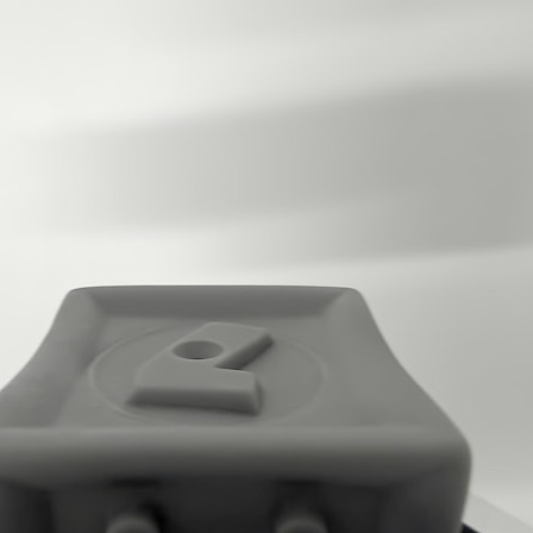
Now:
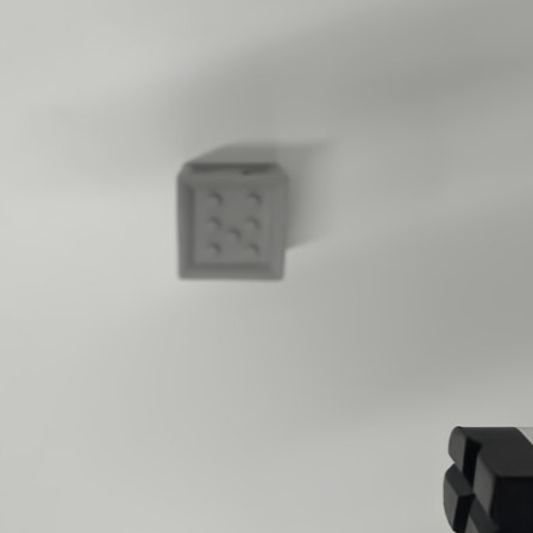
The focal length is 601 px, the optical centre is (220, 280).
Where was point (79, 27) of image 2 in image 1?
out of view
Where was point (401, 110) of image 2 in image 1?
[285, 205]
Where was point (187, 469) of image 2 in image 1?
out of view
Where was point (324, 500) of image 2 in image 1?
out of view
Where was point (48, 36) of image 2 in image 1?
out of view
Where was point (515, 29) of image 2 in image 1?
[436, 132]
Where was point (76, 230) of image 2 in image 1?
out of view
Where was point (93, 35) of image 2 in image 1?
out of view
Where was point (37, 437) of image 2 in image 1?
out of view
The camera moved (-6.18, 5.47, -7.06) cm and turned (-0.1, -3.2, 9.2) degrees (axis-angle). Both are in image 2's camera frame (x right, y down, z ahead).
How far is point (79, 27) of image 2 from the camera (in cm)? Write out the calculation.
Same point in image 1: out of view, so can't triangulate
Estimated depth ≈ 32.3 cm
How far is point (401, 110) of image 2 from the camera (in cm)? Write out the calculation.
Same point in image 1: (285, 205)
Lens distortion: small
Without the rotation = (285, 205) rotated by (0.1, 3.2, -9.2) degrees = (306, 191)
Shift in x = 306 - 401 = -95 px
Pixels from centre = 306 - 220 = 86 px
Depth = (focal length × move right - pixels from centre × move ahead) / shift = (601 × (-6.18) - 86 × (-7.06)) / (-95) = (-3714.18 - (-607.16)) / (-95) = -3107.02 / (-95) = 32.7 cm
